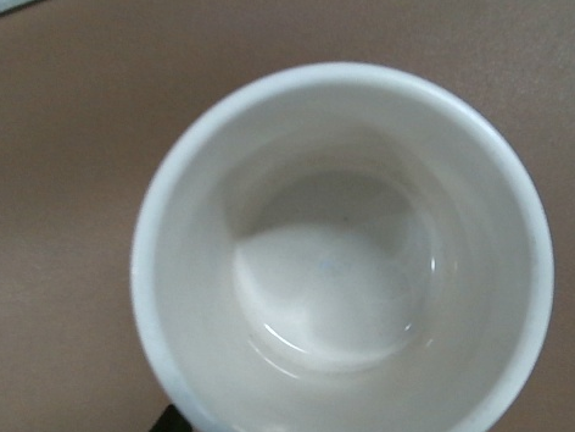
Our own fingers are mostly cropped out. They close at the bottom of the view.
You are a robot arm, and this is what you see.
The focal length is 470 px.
The forward distance from the fingertips along the gripper's pointing direction to the white mug is 0.018 meters.
In tool coordinates, the vertical delta from the gripper's pointing axis to the white mug is 0.051 meters up.
With the gripper as reference, the white mug sits to the right.
